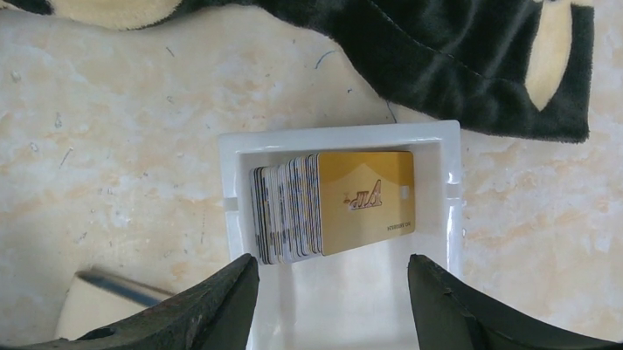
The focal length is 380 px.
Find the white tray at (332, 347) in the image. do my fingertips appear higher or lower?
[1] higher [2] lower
1
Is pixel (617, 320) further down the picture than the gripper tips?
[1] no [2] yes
2
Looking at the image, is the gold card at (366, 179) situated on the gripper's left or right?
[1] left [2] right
2
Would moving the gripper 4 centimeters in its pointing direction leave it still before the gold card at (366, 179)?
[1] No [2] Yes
2
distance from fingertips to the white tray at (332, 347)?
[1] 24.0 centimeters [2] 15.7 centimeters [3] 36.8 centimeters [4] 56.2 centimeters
2
